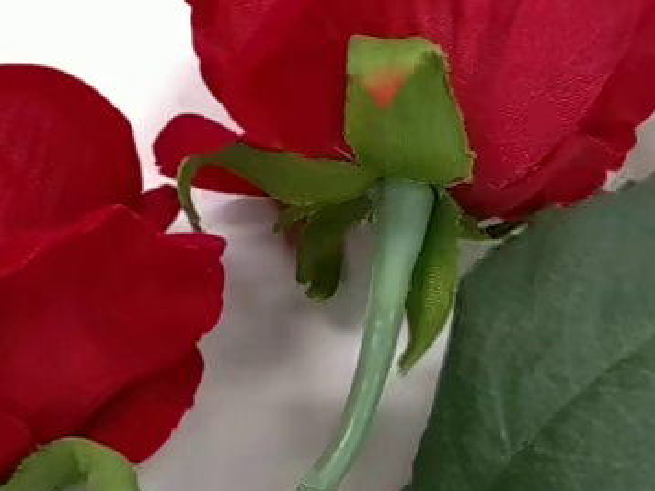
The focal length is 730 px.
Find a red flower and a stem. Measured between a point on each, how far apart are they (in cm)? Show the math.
Red flower: at (56, 285), depth ≈ 8.9 cm
Stem: at (402, 217), depth ≈ 10.9 cm
Gap in the image plane ≈ 4.8 cm
Depth gap = 10.9 - 8.9 = 2.0 cm
Total distance = √(gap in the image plane² + depth gap²) = √(4.8² + 2.0²) = 5.2 cm
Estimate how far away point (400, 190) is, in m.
0.108
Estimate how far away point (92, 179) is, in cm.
10.2
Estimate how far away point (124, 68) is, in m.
0.162
